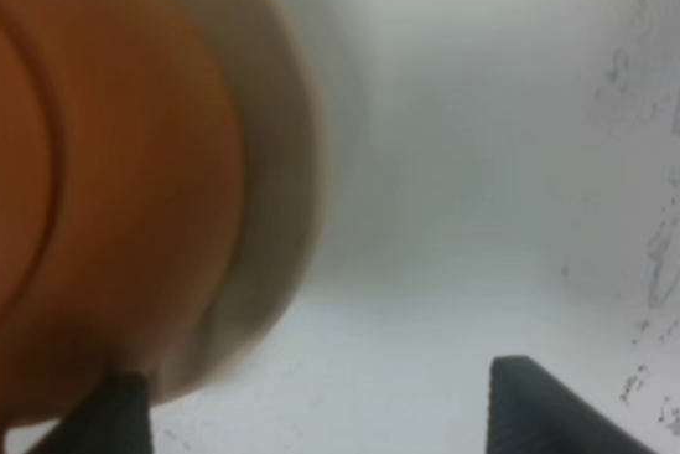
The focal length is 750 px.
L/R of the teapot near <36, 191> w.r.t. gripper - left
